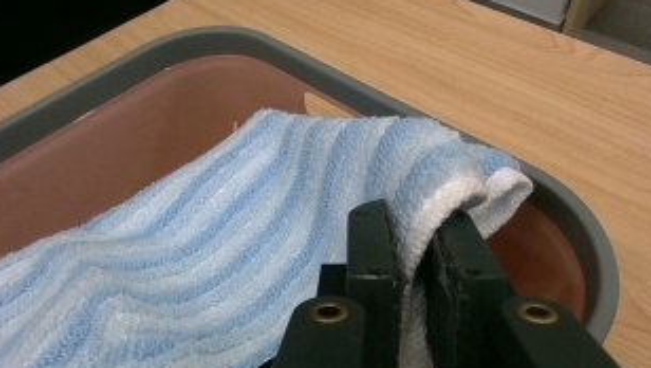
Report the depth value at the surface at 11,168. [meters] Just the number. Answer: 0.176
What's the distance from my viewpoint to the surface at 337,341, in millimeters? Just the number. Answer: 62
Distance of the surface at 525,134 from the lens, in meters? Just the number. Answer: 0.264
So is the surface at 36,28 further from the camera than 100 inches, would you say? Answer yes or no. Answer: No.
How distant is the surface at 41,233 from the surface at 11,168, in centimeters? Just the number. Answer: 3.2
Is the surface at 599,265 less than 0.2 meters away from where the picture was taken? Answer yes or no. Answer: Yes.
